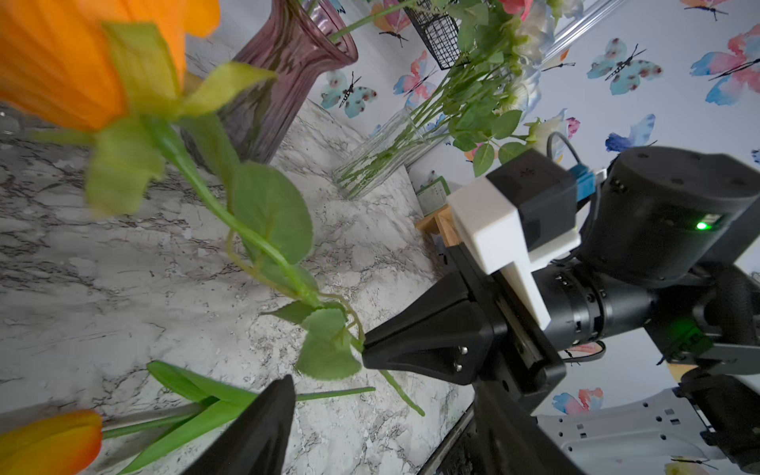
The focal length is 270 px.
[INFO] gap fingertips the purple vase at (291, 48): 28 cm.
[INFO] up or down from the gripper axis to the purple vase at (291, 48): Up.
